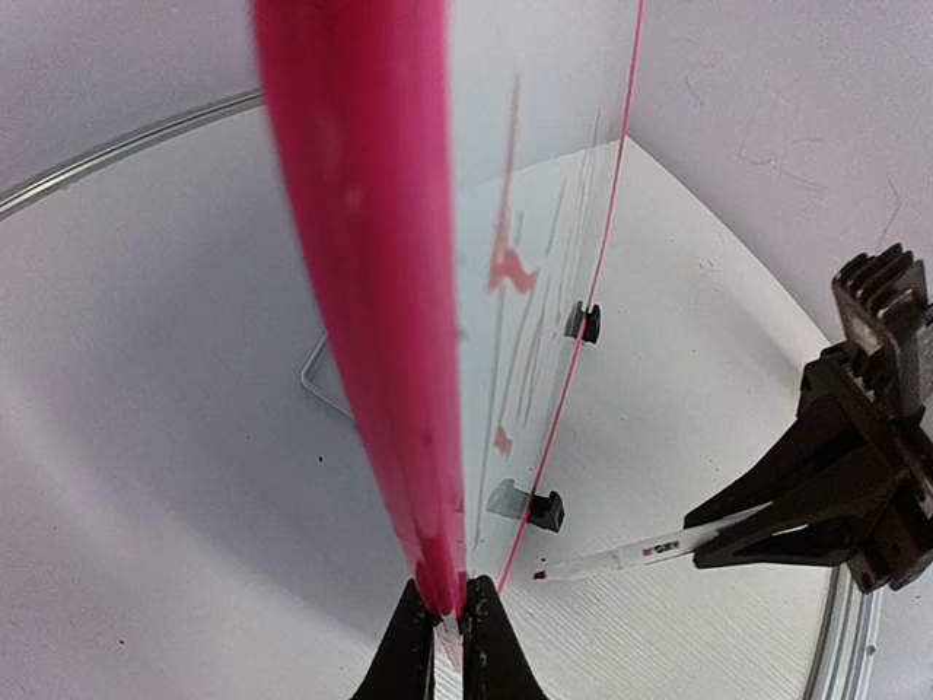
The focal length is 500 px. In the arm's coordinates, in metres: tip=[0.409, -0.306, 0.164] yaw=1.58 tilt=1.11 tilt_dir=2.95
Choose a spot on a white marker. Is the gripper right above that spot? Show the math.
White marker: at (662, 547)
Going straight down, the gripper lands at: (337, 624)
Error right in the image: about 0.104 m
Error up in the image: about 0.023 m
Image right, in the arm's axes = (cos(yaw), sin(yaw)) = (cos(1.58), sin(1.58)) = (-0.009, 1.000)
Image up, in the arm's axes = (-sin(yaw), cos(yaw)) = (-1.000, -0.009)
Move = error right * image right + error up * image up = 0.104 * (-0.009, 1.000) + 0.023 * (-1.000, -0.009) = (-0.024, 0.104) m
New position = tip + move = (0.409, -0.306) + (-0.024, 0.104) = (0.385, -0.202) m
Length of the move = sqrt((-0.024)^2 + 0.104^2) = 0.107 m
Lined up (within 0.02 m)? 0.107 >= 0.02, so no
